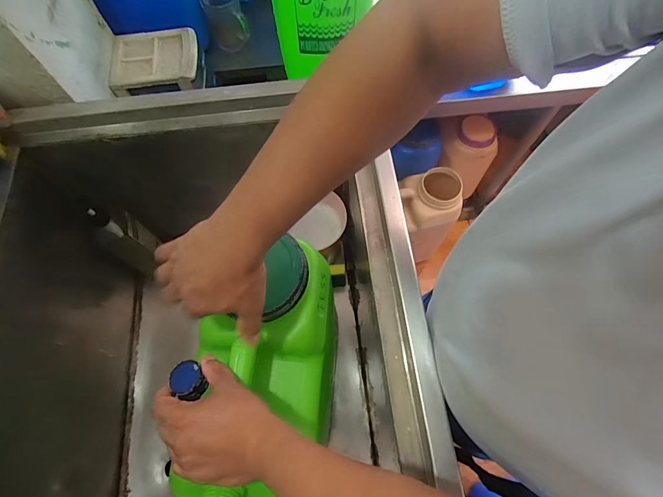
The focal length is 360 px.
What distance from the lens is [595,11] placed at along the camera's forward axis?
17.1 cm

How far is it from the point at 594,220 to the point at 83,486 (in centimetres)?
104.7

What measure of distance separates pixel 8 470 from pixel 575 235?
1048 millimetres

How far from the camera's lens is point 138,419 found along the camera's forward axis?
77.4cm

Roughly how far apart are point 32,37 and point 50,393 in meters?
0.741

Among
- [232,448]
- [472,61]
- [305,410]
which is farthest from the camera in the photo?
[305,410]

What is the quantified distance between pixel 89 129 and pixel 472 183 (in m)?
1.149

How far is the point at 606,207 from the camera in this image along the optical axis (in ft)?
0.630

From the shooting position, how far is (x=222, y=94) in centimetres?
57.2

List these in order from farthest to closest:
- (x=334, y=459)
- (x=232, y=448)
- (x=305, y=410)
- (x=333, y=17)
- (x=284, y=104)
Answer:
(x=333, y=17) → (x=284, y=104) → (x=305, y=410) → (x=232, y=448) → (x=334, y=459)

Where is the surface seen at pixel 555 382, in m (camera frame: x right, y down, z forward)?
(0.140, 0.084, 0.227)

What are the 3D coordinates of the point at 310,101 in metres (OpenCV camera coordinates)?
(-0.015, -0.107, 0.264)

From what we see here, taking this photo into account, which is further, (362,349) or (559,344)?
(362,349)

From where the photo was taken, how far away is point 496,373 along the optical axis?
280 mm

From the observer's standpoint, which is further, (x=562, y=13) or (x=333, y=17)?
(x=333, y=17)

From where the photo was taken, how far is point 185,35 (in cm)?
76.7

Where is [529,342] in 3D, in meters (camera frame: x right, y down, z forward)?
(0.143, 0.067, 0.261)

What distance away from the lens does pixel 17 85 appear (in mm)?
564

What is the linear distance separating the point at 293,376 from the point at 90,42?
720mm

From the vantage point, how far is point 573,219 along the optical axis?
0.213 m

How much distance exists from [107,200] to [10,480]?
1.931ft

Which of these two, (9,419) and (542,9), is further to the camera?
(9,419)

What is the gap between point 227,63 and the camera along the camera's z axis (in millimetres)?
990
